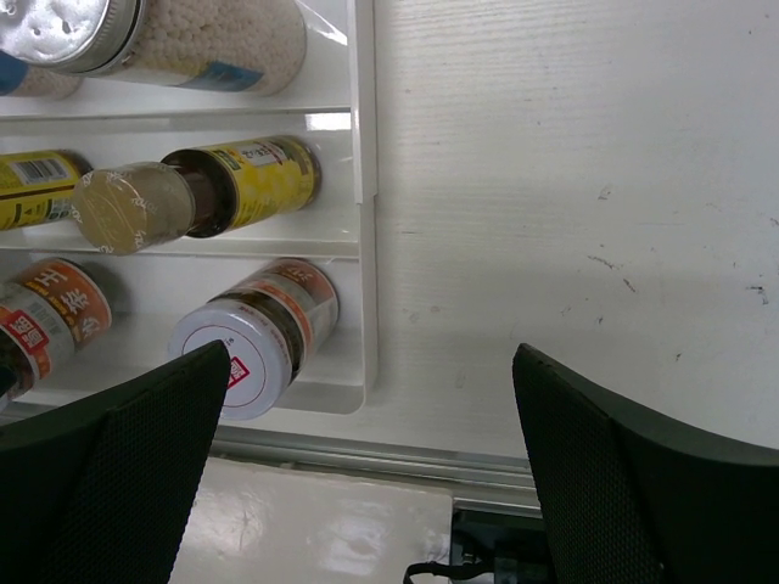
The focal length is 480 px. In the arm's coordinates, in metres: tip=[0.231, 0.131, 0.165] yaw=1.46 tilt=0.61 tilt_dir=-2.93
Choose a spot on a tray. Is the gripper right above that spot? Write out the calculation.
Tray: at (365, 280)
Spot straight below the gripper: (434, 250)
Offset right in the image: about -0.037 m
Offset up in the image: about -0.014 m
Image right, in the arm's axes = (cos(yaw), sin(yaw)) = (cos(1.46), sin(1.46)) = (0.111, 0.994)
Image up, in the arm's axes = (-sin(yaw), cos(yaw)) = (-0.994, 0.111)
Move = offset right * image right + offset up * image up = -0.037 * (0.111, 0.994) + (-0.014) * (-0.994, 0.111) = (0.010, -0.038) m
New position = tip + move = (0.231, 0.131) + (0.010, -0.038) = (0.241, 0.093) m
Length of the move = sqrt(0.010^2 + (-0.038)^2) = 0.039 m
Lined up (within 0.02 m)? 0.039 >= 0.02, so no
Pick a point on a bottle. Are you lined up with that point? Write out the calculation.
Bottle: at (213, 192)
Spot straight below the gripper: (434, 250)
Offset right in the image: about -0.072 m
Offset up in the image: about 0.044 m
Image right, in the arm's axes = (cos(yaw), sin(yaw)) = (cos(1.46), sin(1.46)) = (0.111, 0.994)
Image up, in the arm's axes = (-sin(yaw), cos(yaw)) = (-0.994, 0.111)
Move = offset right * image right + offset up * image up = -0.072 * (0.111, 0.994) + 0.044 * (-0.994, 0.111) = (-0.052, -0.067) m
New position = tip + move = (0.231, 0.131) + (-0.052, -0.067) = (0.179, 0.064) m
Length of the move = sqrt((-0.052)^2 + (-0.067)^2) = 0.085 m
Lined up (within 0.02 m)? 0.085 >= 0.02, so no
